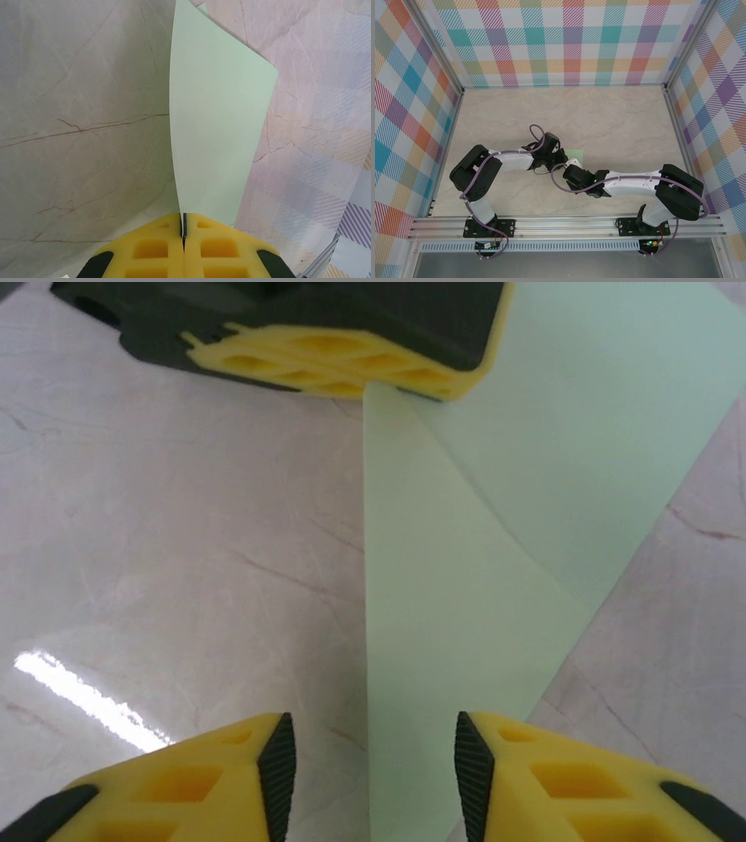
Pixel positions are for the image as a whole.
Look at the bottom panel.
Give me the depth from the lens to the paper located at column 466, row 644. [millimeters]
The distance between the lens and the paper located at column 466, row 644 is 124 mm.
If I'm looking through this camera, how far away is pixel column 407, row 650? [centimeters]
The estimated depth of pixel column 407, row 650 from the camera is 12.3 cm.
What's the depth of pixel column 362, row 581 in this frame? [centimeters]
Along the camera's viewing axis, pixel column 362, row 581 is 12.4 cm out.
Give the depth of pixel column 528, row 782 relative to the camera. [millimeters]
The camera is separated from pixel column 528, row 782 by 64 mm.
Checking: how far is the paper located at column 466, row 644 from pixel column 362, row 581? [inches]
The real-world distance between the paper located at column 466, row 644 and pixel column 362, row 581 is approximately 1.3 in.
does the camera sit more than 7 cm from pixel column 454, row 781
Yes.
